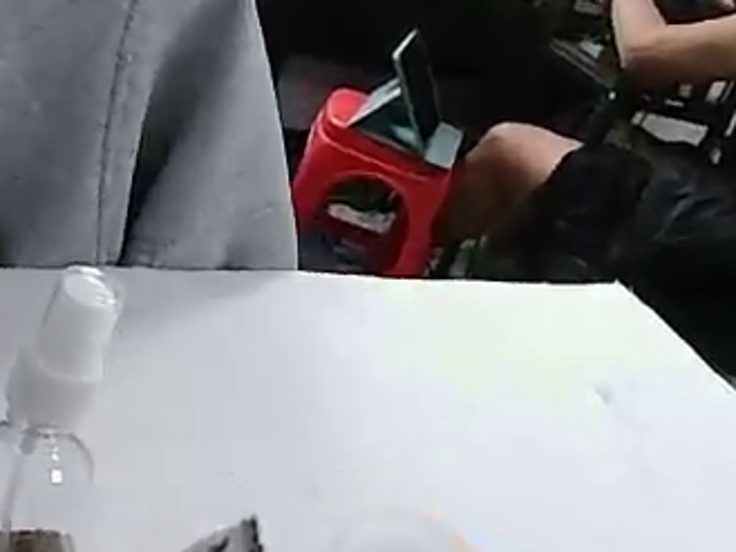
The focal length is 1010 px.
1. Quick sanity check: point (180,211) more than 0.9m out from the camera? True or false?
False
